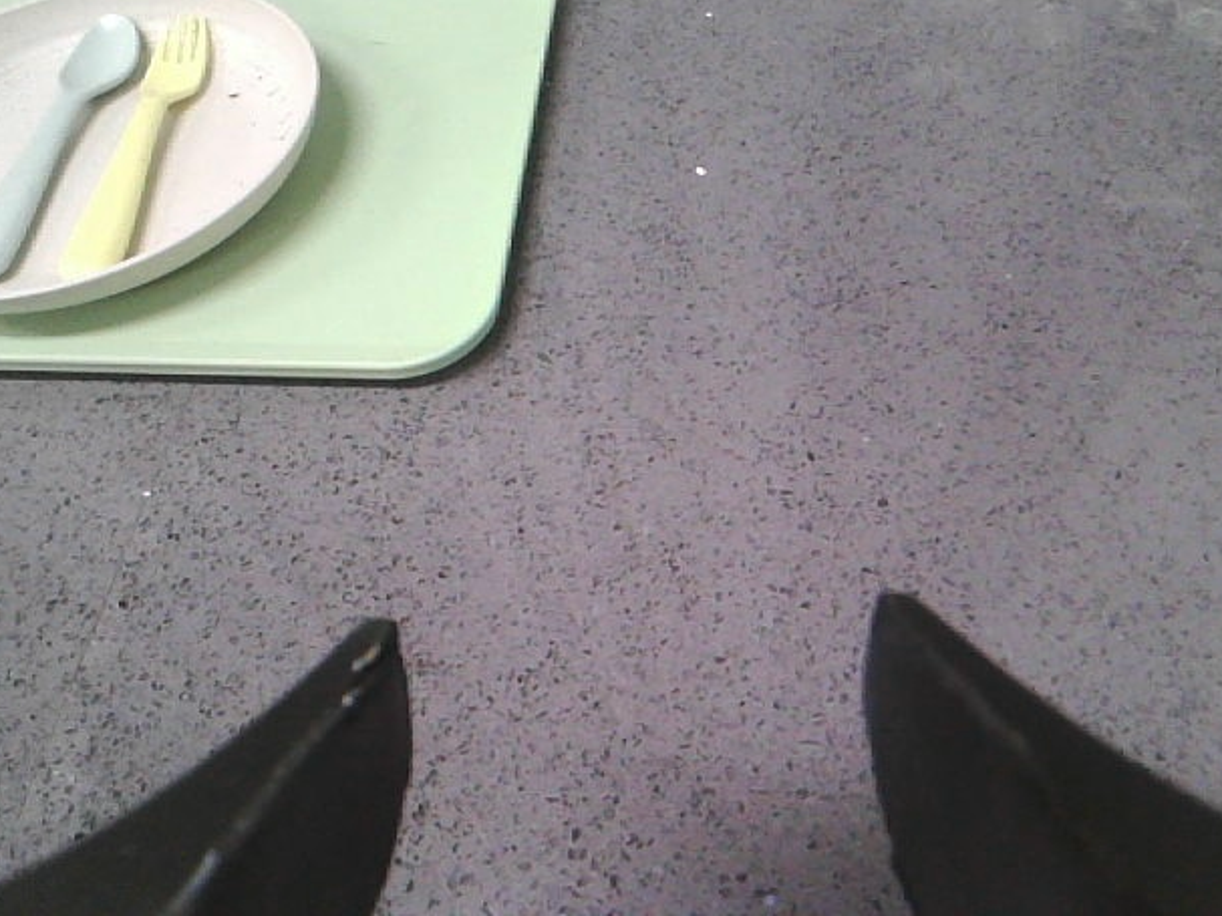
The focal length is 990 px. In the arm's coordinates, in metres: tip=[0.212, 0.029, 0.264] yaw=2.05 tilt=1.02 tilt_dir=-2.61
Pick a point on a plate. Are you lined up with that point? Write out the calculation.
Plate: at (232, 141)
Spot straight below the gripper: below the image
Gap right in the image ≈ -0.182 m
Gap up in the image ≈ 0.305 m
Image right, in the arm's axes = (cos(yaw), sin(yaw)) = (cos(2.05), sin(2.05)) = (-0.461, 0.887)
Image up, in the arm's axes = (-sin(yaw), cos(yaw)) = (-0.887, -0.461)
Move = gap right * image right + gap up * image up = -0.182 * (-0.461, 0.887) + 0.305 * (-0.887, -0.461) = (-0.187, -0.302) m
Goal = tip + move = (0.212, 0.029) + (-0.187, -0.302) = (0.025, -0.273) m
Distance to move = sqrt((-0.187)^2 + (-0.302)^2) = 0.355 m
Lined up (within 0.02 m)? 0.355 >= 0.02, so no
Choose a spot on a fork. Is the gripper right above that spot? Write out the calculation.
Fork: at (182, 55)
Spot straight below the gripper: below the image
Gap right in the image ≈ -0.214 m
Gap up in the image ≈ 0.360 m
Image right, in the arm's axes = (cos(yaw), sin(yaw)) = (cos(2.05), sin(2.05)) = (-0.461, 0.887)
Image up, in the arm's axes = (-sin(yaw), cos(yaw)) = (-0.887, -0.461)
Move = gap right * image right + gap up * image up = -0.214 * (-0.461, 0.887) + 0.360 * (-0.887, -0.461) = (-0.221, -0.356) m
Goal = tip + move = (0.212, 0.029) + (-0.221, -0.356) = (-0.009, -0.327) m
Distance to move = sqrt((-0.221)^2 + (-0.356)^2) = 0.419 m
Lined up (within 0.02 m)? 0.419 >= 0.02, so no
